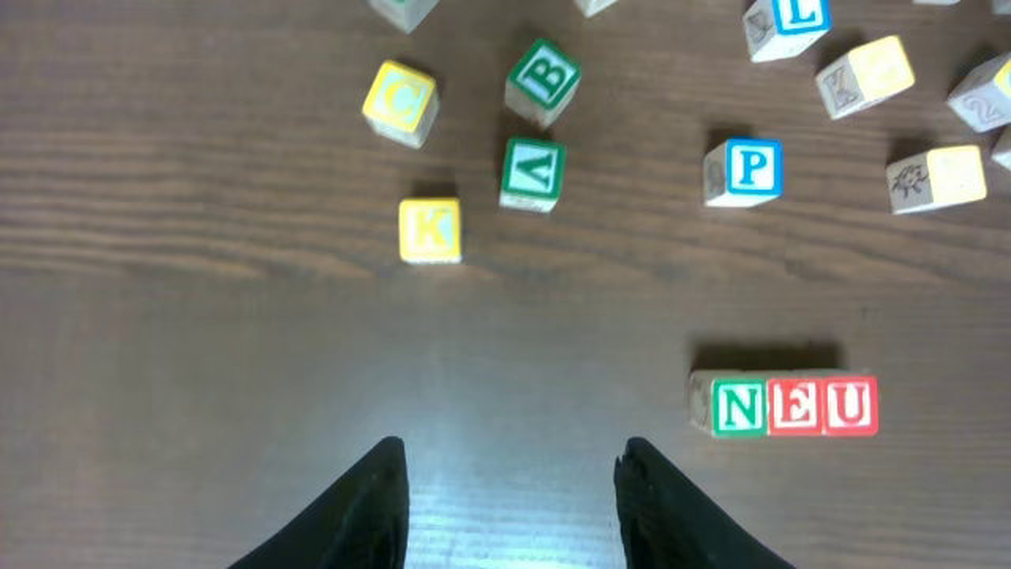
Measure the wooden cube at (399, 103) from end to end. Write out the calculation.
Real span ≈ 3.7 cm
Edges: (369, 91), (435, 117)
Span in pixels = sqrt((435 - 369)^2 + (117 - 91)^2) = 71 px
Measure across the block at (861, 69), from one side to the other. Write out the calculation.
Real span ≈ 3.2 cm
Edges: (853, 49), (875, 103)
Span in pixels = sqrt((875 - 853)^2 + (103 - 49)^2) = 58 px
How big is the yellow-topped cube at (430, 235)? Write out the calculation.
Real span ≈ 3.2 cm
Edges: (430, 199), (430, 263)
Span in pixels = 263 - 199 = 64 px
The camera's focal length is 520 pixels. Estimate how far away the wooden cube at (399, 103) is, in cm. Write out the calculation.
Depth = focal length * real span / span in pixels = 520 * 3.7 / 71 = 27.1 cm
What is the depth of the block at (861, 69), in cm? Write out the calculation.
Depth = focal length * real span / span in pixels = 520 * 3.2 / 58 = 28.7 cm
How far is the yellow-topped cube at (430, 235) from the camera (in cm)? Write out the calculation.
Depth = focal length * real span / span in pixels = 520 * 3.2 / 64 = 26.0 cm
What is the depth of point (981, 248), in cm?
30.8
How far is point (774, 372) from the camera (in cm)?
29.9
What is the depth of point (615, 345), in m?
0.295
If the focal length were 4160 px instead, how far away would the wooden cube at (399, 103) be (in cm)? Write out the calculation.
Depth = focal length * real span / span in pixels = 4160 * 3.7 / 71 = 216.8 cm
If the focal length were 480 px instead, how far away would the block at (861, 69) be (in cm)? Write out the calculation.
Depth = focal length * real span / span in pixels = 480 * 3.2 / 58 = 26.5 cm
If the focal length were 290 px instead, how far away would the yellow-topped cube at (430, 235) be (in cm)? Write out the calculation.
Depth = focal length * real span / span in pixels = 290 * 3.2 / 64 = 14.5 cm
